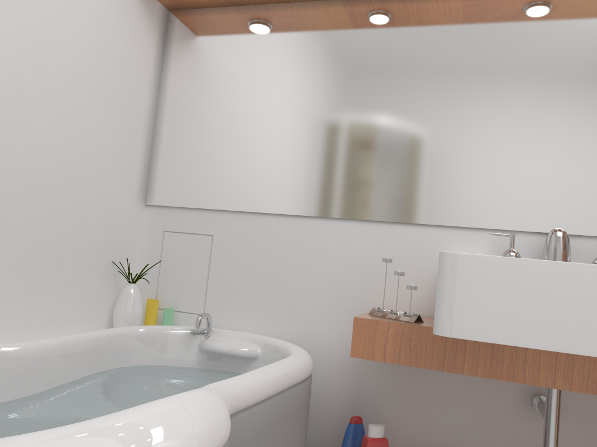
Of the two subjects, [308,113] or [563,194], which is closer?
[563,194]

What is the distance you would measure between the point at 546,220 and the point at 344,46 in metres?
1.00

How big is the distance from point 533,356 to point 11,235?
1586 mm

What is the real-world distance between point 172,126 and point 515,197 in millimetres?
1421

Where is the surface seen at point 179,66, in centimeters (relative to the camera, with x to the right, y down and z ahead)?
(-53, -70, 228)

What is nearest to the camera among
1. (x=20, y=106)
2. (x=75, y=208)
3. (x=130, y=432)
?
(x=130, y=432)

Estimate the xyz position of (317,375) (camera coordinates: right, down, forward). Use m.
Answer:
(0.07, 0.58, 1.96)

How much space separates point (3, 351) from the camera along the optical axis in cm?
131

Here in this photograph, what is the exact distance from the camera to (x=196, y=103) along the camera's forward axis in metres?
2.23

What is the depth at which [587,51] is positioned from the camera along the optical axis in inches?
70.3

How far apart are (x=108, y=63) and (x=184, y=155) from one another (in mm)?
472

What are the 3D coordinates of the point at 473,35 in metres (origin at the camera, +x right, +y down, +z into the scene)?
(0.64, -0.70, 1.91)

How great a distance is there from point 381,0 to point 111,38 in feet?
3.47

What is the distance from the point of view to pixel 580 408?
1.69 metres

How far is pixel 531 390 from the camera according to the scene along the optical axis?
68.4 inches

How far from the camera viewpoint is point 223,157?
85.4 inches

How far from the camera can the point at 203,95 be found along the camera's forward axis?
7.31ft

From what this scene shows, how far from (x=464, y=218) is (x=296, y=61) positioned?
3.01 feet

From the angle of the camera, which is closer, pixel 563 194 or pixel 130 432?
pixel 130 432

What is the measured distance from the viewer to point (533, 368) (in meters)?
1.42

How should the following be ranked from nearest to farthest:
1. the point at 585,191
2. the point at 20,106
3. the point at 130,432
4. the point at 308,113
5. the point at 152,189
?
the point at 130,432, the point at 20,106, the point at 585,191, the point at 308,113, the point at 152,189

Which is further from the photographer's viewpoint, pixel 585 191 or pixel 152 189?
pixel 152 189

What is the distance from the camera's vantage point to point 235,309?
82.3 inches
